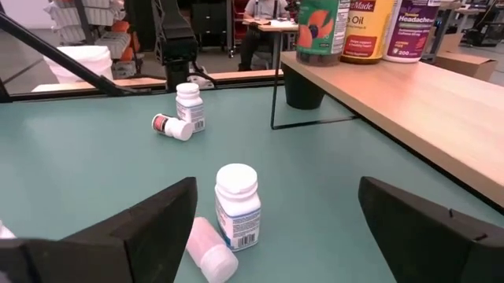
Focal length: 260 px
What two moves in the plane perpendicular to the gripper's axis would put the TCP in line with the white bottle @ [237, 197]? 1.0 inches to the left / 2.9 inches down.
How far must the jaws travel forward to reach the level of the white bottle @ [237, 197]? Approximately 4.2 inches.
